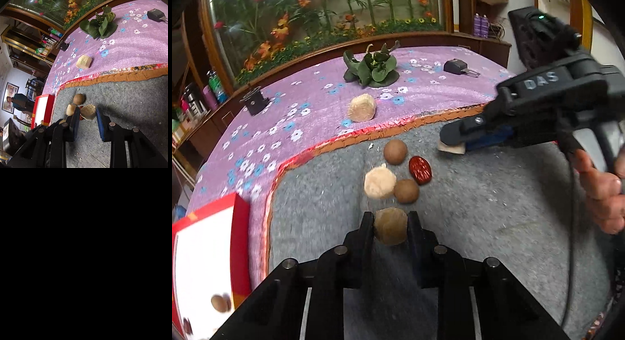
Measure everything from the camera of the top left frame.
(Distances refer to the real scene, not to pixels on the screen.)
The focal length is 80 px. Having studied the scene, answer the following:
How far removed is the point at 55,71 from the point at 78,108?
412 mm

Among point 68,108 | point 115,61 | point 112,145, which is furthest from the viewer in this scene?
point 68,108

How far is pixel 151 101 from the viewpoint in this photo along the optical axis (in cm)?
7.6

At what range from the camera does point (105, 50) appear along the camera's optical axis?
7.40 inches

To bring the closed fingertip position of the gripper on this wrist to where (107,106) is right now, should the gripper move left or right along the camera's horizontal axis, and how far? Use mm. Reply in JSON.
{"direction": "right", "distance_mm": 33}

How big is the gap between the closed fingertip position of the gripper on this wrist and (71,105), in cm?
6.0

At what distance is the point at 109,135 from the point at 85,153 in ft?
0.35

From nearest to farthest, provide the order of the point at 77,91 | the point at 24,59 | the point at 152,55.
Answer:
the point at 152,55 < the point at 77,91 < the point at 24,59

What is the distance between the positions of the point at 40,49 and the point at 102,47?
209.2cm

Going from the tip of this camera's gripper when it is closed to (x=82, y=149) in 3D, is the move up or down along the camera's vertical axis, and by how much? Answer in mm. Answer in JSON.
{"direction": "down", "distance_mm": 92}

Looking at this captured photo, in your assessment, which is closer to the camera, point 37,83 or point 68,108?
point 68,108

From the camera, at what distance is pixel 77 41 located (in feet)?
1.28

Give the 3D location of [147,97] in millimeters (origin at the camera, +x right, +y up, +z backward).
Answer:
(88, -17, -82)

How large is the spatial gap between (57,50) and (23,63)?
2759mm

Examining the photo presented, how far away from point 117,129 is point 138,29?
8.76 inches

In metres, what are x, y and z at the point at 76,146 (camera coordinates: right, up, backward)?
(-0.017, -0.139, -0.138)

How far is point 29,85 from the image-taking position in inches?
101.80

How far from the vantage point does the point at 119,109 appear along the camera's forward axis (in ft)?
0.36

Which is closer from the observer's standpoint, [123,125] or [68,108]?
[123,125]

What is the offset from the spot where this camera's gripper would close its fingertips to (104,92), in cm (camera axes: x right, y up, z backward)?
(3.0, 2.9, -1.6)

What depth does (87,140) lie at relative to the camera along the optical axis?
0.13 m

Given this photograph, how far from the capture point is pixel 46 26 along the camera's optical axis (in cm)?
119.6

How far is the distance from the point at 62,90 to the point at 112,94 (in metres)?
0.18

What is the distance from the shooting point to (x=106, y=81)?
145 millimetres

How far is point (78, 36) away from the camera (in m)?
0.43

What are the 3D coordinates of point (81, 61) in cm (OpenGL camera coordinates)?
(-0.7, 5.8, -20.5)

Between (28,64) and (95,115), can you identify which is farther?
(28,64)
